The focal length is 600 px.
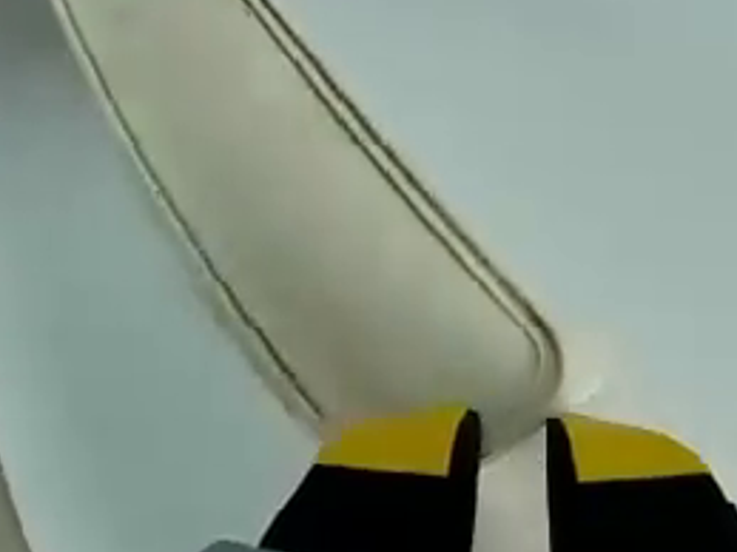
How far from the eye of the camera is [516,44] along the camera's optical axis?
0.211 metres

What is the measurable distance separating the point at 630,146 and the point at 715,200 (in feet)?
0.110

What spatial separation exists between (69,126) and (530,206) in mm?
186

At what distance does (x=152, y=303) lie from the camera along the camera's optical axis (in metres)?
0.171

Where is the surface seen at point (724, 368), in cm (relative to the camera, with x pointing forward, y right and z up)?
(13.2, 8.7, -2.7)

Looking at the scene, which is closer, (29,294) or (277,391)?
(277,391)

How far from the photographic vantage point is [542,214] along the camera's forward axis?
167 mm

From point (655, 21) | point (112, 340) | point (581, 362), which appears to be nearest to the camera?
point (581, 362)

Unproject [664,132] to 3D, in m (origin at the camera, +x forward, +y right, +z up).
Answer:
(0.176, 0.097, 0.046)

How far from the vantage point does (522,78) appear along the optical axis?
20.0cm

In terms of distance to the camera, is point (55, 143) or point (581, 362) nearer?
point (581, 362)

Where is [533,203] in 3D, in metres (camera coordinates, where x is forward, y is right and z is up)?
(0.170, 0.048, 0.021)

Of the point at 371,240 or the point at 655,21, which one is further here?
the point at 655,21

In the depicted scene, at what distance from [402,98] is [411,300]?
88mm

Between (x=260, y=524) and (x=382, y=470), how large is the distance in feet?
0.193

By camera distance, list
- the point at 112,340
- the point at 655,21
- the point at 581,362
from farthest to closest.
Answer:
the point at 655,21 → the point at 112,340 → the point at 581,362

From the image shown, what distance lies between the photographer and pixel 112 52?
0.513ft

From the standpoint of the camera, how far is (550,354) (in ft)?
0.441

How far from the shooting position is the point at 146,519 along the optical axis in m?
0.137

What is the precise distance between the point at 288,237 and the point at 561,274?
72 millimetres

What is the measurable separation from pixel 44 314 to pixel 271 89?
0.104m

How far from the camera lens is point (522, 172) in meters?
0.177

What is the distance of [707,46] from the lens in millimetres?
196
